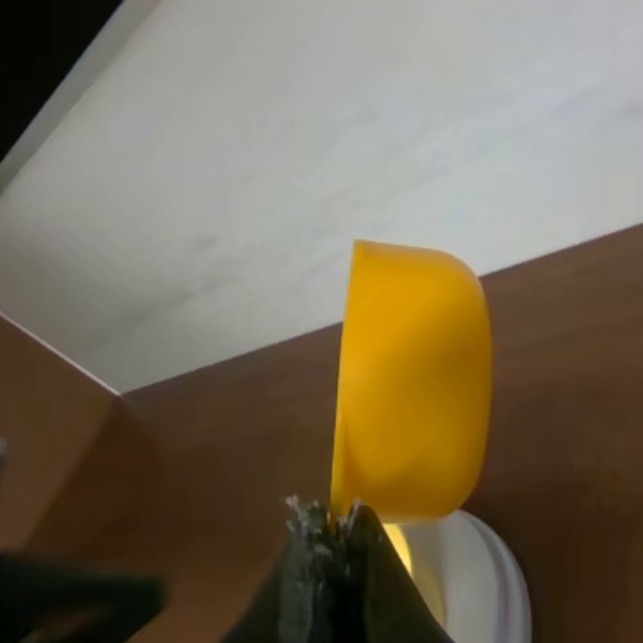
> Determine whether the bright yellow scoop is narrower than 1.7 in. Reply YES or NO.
YES.
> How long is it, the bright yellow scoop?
2.1 in.
